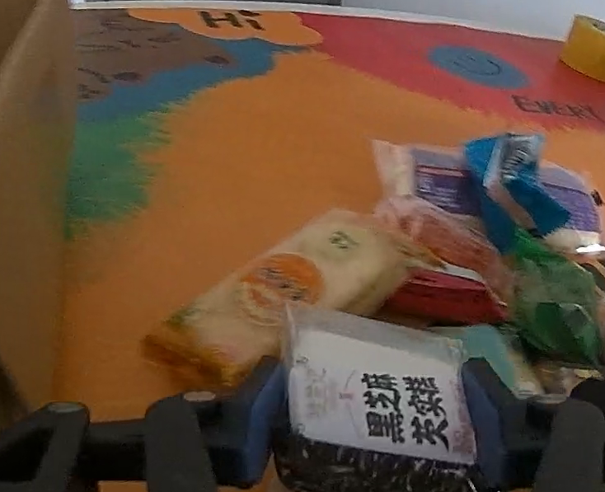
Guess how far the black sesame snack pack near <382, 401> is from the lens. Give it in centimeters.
Somewhere near 13.6 cm.
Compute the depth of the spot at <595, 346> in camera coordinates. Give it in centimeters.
About 22.5 cm from the camera.
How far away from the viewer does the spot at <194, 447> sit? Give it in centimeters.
That's 8.7 cm.
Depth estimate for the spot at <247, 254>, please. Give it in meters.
Estimated at 0.266 m.
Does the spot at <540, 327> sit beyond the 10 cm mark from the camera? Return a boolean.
True
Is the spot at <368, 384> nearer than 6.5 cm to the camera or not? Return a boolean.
False
